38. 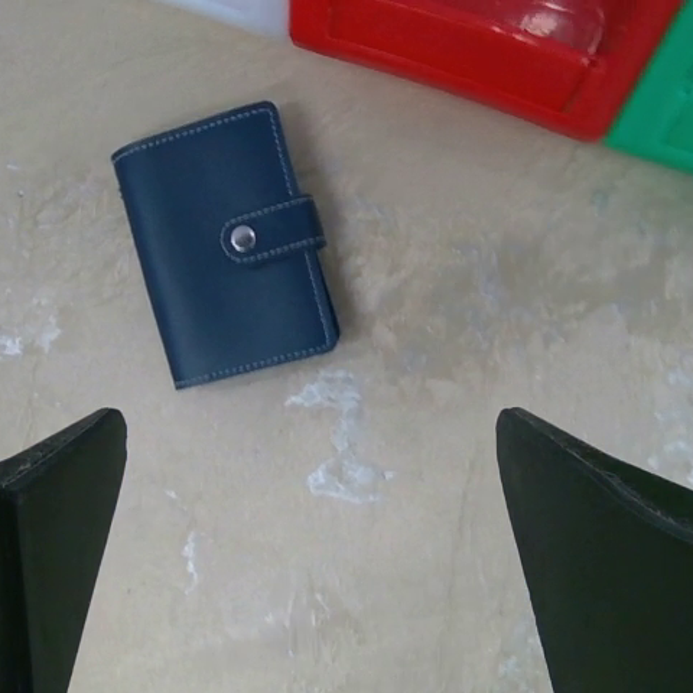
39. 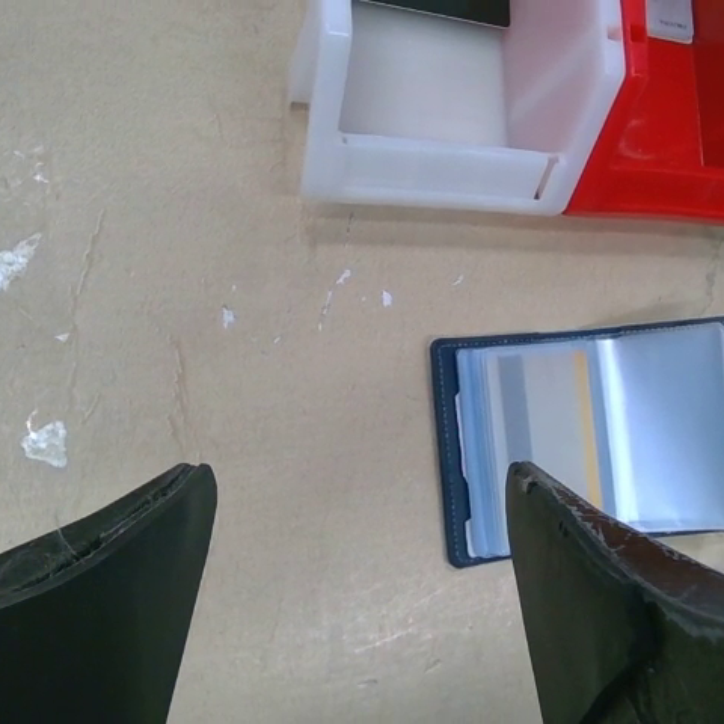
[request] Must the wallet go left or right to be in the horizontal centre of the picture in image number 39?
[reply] left
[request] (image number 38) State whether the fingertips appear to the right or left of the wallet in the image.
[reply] right
